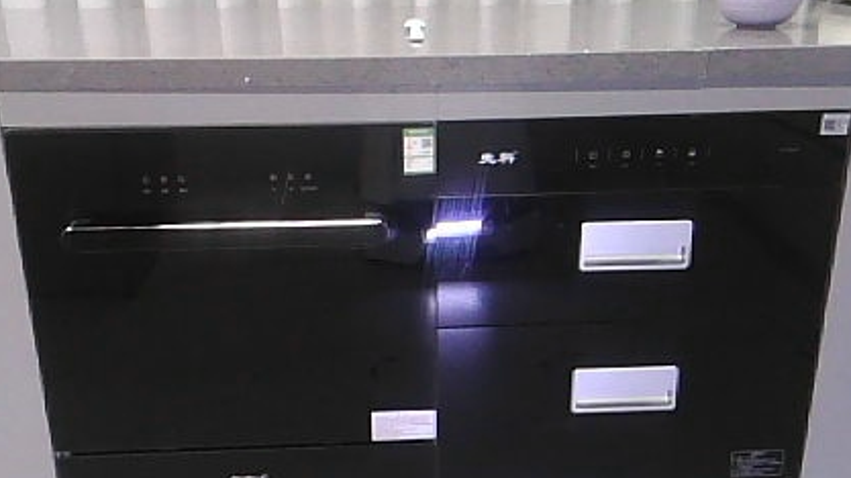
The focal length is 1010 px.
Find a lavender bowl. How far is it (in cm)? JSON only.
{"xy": [752, 5], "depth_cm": 149.4}
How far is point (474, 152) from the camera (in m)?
1.40
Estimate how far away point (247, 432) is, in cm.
154.8
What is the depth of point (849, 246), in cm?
148.5
